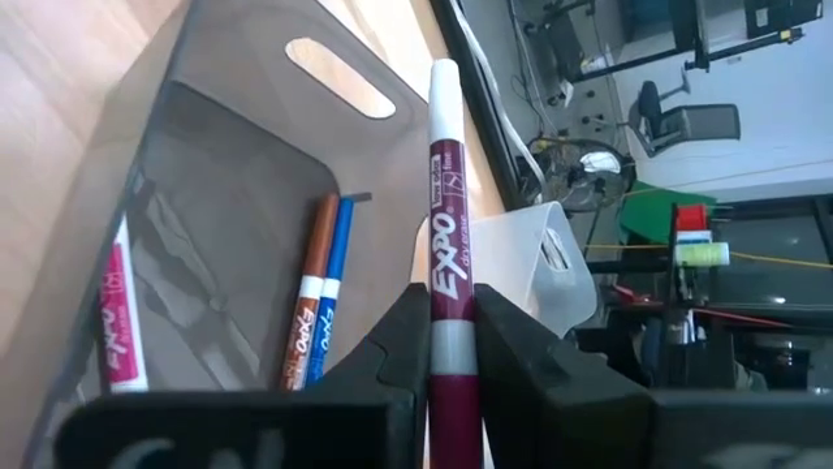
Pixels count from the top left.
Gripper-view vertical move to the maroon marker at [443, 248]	up
